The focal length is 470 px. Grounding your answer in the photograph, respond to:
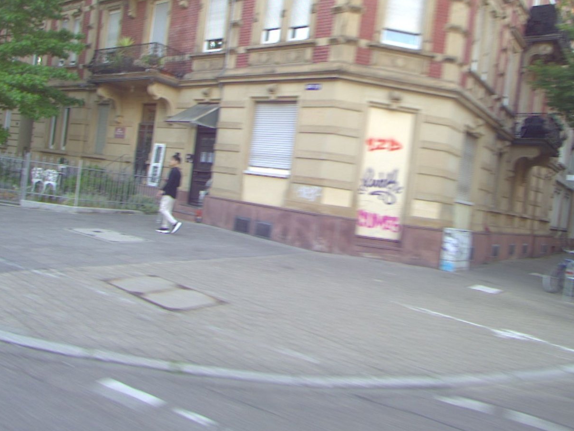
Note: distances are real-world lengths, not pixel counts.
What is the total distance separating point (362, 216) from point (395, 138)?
2.12 m

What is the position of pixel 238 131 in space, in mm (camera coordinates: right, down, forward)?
(-1386, -2312, 13486)

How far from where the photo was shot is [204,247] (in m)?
10.5

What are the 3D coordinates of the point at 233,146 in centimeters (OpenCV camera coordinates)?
(-153, -191, 1361)

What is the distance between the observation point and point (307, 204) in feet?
38.8

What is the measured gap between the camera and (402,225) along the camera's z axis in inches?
465

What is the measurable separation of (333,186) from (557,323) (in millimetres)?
5689

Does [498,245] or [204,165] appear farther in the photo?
[498,245]

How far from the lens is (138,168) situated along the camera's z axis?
1703cm

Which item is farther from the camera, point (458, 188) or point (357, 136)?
point (458, 188)

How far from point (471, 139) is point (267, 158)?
618cm

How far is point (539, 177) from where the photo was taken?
2120 centimetres

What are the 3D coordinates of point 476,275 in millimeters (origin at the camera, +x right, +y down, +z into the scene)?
(4962, 1516, 12169)

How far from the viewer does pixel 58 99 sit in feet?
56.4

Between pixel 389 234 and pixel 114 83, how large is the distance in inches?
404

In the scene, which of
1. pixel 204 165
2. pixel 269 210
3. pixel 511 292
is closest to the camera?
pixel 511 292

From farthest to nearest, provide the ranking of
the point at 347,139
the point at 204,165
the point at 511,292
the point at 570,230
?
the point at 570,230 → the point at 204,165 → the point at 347,139 → the point at 511,292

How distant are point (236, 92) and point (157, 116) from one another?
3894mm

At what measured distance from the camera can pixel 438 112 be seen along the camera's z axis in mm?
11772

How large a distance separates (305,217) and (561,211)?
2262cm

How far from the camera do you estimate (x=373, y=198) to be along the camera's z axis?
11.9 meters

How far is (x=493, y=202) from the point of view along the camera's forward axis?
16.9m

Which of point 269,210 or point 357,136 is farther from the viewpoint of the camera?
point 269,210
